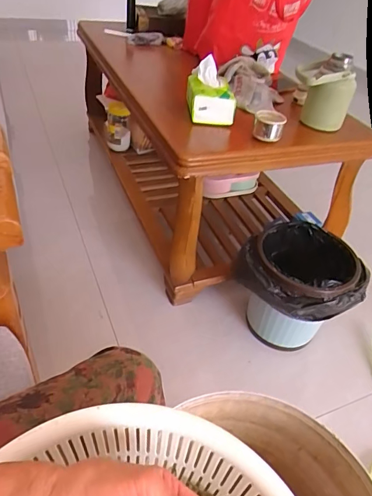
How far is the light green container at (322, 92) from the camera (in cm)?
90.2
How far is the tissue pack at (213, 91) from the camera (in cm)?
88.0
